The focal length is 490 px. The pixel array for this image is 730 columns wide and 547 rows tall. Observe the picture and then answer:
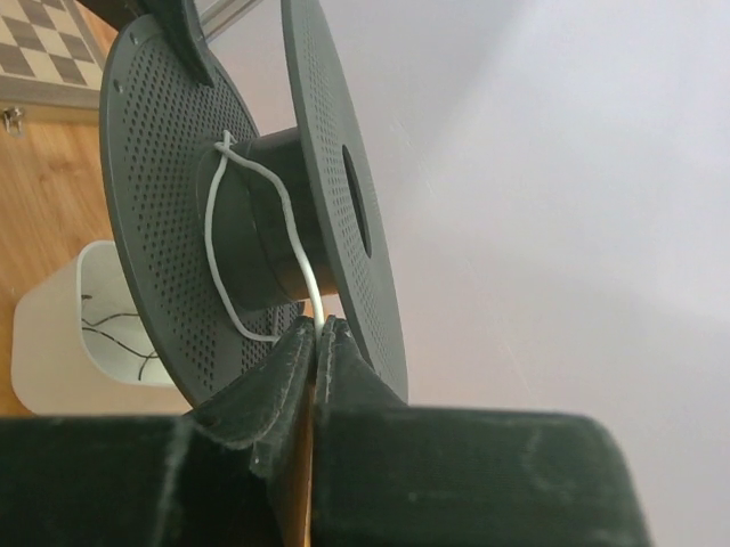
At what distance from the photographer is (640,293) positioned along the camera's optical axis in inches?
26.22

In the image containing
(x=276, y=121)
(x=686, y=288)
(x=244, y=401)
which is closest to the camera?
(x=244, y=401)

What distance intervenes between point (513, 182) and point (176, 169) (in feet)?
1.980

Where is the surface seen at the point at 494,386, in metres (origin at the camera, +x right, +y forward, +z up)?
(0.187, 0.725, -0.165)

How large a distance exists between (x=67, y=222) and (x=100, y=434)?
1.438ft

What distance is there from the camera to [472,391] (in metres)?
0.735

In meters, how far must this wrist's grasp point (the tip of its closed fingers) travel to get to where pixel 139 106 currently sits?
0.099

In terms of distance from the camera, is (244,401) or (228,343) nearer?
(244,401)

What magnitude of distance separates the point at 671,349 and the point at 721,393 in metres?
0.076

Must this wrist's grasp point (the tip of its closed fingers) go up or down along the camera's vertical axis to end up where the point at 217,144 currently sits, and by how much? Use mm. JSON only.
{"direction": "up", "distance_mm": 75}

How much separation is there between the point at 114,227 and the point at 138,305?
24 millimetres

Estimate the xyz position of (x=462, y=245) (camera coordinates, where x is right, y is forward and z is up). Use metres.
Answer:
(0.142, 0.733, 0.041)

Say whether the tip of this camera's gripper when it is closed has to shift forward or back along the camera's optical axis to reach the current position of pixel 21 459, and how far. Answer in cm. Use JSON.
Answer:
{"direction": "back", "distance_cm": 11.8}

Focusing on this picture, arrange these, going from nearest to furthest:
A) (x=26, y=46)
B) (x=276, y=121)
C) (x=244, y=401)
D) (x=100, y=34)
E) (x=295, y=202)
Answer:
1. (x=244, y=401)
2. (x=295, y=202)
3. (x=26, y=46)
4. (x=100, y=34)
5. (x=276, y=121)

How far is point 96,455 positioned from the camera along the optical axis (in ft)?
0.102

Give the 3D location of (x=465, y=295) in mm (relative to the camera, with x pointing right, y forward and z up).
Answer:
(147, 734, -33)

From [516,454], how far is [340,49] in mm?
836

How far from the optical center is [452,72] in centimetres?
72.8

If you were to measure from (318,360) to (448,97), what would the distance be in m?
0.697

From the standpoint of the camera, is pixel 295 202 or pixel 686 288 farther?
pixel 686 288

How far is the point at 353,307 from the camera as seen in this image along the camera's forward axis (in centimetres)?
14.0

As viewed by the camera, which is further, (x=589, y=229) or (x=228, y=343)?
(x=589, y=229)

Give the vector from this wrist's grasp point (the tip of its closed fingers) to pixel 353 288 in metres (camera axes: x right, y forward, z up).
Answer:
(0.012, -0.004, 0.013)

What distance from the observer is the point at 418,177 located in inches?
29.50

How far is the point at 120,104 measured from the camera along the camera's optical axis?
152mm

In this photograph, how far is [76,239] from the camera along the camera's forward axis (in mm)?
398

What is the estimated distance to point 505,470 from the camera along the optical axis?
3.2 centimetres
